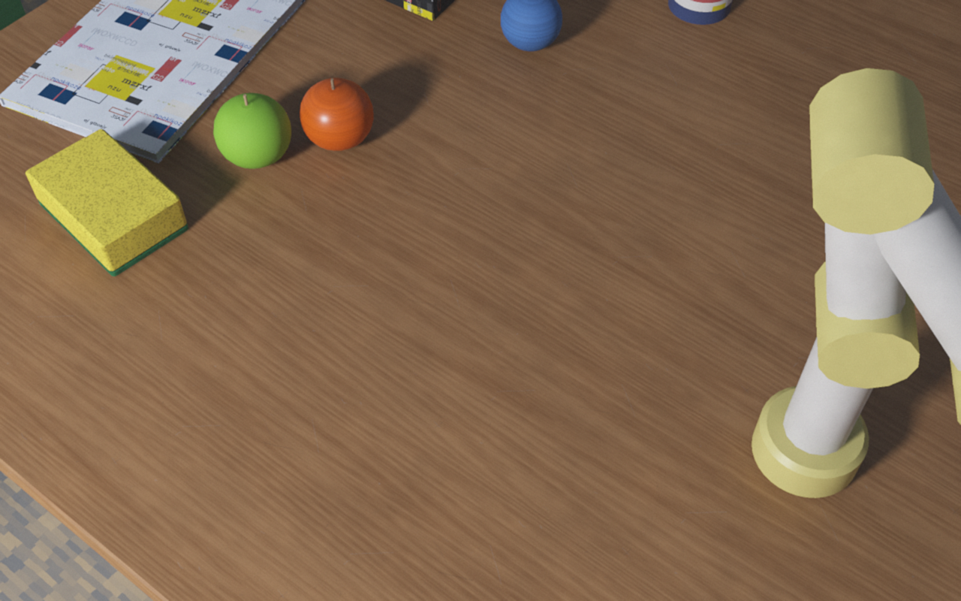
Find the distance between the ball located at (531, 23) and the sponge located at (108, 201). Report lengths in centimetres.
approximately 39.6 centimetres
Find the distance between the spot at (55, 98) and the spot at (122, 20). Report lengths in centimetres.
approximately 11.4 centimetres
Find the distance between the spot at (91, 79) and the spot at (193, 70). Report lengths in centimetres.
approximately 9.0 centimetres
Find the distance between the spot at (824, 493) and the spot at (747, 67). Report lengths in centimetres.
approximately 43.9 centimetres
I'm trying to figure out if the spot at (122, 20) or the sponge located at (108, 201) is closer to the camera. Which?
the sponge located at (108, 201)
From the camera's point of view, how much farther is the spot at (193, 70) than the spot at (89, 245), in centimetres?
approximately 13.6 centimetres
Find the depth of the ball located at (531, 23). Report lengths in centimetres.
approximately 99.5 centimetres
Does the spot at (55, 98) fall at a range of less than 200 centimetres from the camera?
yes
